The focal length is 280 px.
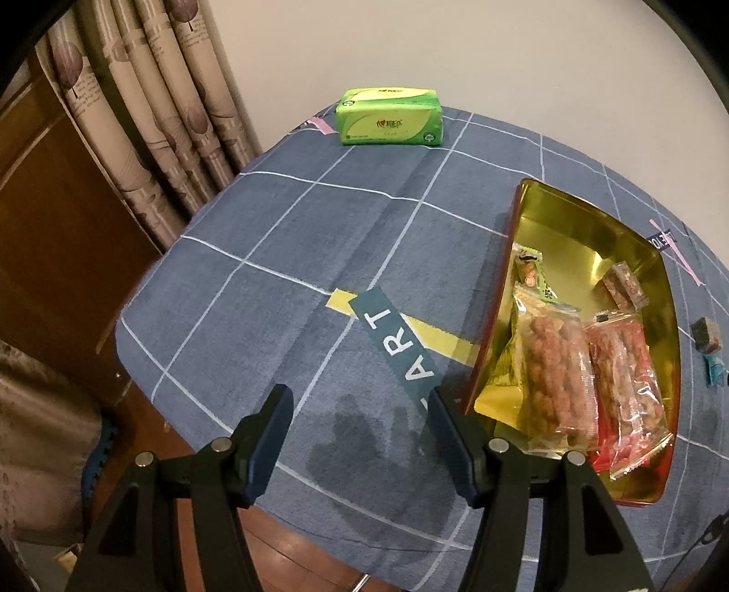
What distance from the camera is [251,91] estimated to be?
1.718 ft

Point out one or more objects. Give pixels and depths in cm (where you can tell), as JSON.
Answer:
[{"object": "wooden floor", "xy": [156, 434], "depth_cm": 67.4}, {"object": "curtain", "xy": [151, 105]}, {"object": "green tissue pack", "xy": [390, 116], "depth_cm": 28.2}]

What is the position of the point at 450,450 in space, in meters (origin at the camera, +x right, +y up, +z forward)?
(0.030, -0.045, 0.082)

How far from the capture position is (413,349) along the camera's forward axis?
0.615 feet

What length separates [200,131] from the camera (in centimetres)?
52.2

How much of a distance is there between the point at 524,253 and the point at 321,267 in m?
0.171

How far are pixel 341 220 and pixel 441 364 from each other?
0.531 ft

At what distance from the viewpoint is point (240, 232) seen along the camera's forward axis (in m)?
0.268

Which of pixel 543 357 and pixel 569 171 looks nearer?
pixel 543 357

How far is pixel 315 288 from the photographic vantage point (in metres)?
0.221

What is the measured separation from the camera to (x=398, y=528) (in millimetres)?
132

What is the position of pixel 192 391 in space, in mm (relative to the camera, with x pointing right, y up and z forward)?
(-132, -62, 189)

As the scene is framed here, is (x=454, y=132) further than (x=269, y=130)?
No

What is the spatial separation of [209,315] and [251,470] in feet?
0.624

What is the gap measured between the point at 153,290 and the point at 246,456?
0.895 feet

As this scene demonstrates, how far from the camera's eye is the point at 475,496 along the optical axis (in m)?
0.059

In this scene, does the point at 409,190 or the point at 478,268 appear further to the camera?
the point at 409,190

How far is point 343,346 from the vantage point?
0.194 metres
